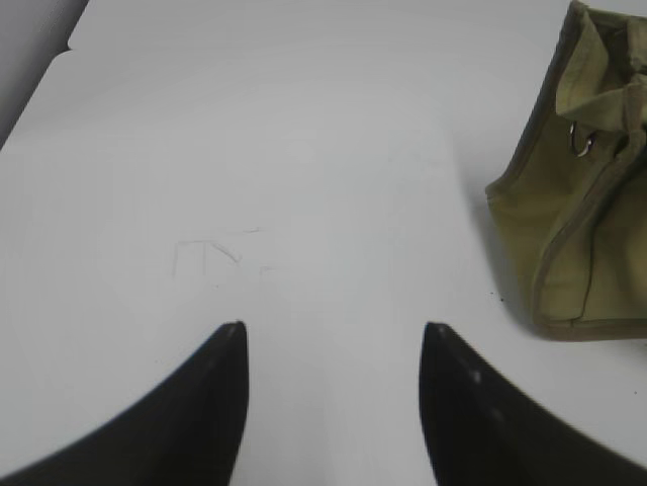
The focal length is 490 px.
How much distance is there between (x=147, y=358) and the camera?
261 mm

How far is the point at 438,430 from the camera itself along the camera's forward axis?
0.103 meters

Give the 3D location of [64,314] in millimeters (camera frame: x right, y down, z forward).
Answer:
(-145, 47, 278)

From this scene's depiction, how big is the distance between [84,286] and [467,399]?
0.859ft

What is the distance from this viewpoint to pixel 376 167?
36.1 cm

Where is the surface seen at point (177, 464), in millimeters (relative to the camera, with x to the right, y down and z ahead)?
(-20, 32, 69)

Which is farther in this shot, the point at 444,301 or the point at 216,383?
the point at 444,301

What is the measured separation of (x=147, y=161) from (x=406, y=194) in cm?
18.9

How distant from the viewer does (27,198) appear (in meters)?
0.335

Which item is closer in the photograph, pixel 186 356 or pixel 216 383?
pixel 216 383

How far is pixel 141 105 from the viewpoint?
40.7 cm

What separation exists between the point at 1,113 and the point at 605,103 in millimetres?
441

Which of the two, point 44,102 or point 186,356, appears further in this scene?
point 44,102

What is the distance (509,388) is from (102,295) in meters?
0.255

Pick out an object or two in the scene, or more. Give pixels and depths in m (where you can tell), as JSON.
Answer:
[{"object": "bag", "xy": [576, 233], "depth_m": 0.230}, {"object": "small metal ring", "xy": [578, 142]}]

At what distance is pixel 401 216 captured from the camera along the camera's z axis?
329 mm

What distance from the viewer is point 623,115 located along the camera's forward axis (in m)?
0.197

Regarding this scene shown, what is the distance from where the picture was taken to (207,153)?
369mm
